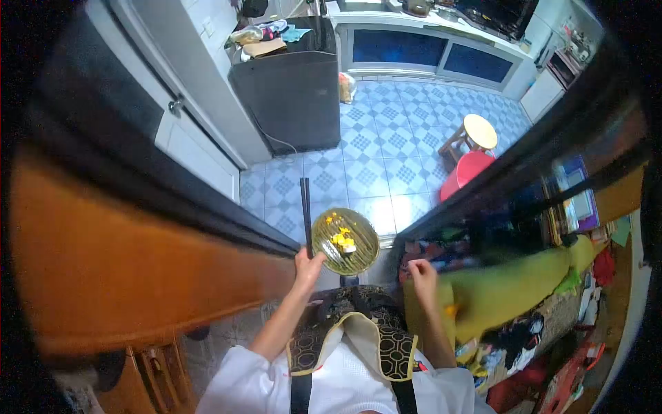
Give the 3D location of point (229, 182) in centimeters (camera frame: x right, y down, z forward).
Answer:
(-77.7, -22.3, 141.8)

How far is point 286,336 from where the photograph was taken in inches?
15.43

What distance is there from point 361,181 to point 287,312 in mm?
1220

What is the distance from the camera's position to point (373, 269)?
4.480ft

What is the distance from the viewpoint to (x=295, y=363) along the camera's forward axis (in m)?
0.256

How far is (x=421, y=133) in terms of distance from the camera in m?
1.566

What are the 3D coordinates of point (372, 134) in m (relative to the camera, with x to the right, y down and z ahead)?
(0.296, -0.609, 1.565)

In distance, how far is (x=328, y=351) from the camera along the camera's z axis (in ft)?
0.839

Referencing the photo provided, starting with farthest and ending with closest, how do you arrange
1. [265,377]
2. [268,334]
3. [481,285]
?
[481,285] → [268,334] → [265,377]

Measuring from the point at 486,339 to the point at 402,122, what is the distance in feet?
5.538

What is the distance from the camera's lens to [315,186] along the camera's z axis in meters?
1.529

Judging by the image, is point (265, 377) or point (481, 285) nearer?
point (265, 377)

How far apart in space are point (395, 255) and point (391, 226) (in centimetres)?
20.8

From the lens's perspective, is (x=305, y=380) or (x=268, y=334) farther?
(x=268, y=334)

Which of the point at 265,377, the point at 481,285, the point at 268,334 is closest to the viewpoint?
the point at 265,377

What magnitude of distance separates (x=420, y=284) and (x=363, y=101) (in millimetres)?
1647

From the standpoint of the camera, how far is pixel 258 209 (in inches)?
57.04

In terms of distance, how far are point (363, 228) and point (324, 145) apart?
1174mm

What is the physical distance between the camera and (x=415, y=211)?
1.457 m

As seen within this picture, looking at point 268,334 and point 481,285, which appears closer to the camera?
point 268,334

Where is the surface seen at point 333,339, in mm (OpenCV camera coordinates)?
(-2, 182, 269)

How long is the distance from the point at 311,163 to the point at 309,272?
1214 mm

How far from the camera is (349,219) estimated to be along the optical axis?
0.535 meters
